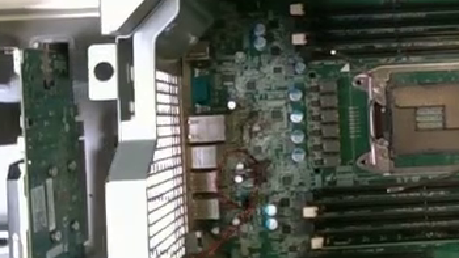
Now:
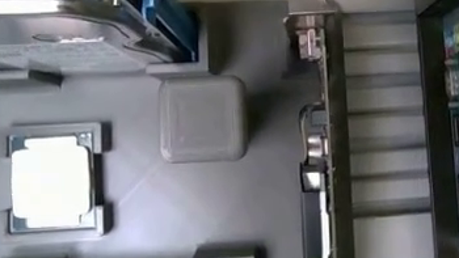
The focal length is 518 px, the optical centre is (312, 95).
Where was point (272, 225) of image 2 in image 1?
hidden
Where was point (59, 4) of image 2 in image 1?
out of view
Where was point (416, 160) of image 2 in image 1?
hidden
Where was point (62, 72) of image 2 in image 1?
out of view
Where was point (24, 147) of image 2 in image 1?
out of view
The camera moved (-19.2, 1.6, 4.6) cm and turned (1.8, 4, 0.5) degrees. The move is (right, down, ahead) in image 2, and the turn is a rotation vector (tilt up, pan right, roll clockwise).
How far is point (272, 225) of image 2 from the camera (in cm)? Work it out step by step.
Match in image 1: hidden, so can't triangulate
Depth: about 31.0 cm
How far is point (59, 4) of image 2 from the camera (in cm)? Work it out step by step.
Match in image 1: out of view, so can't triangulate
Depth: about 16.7 cm
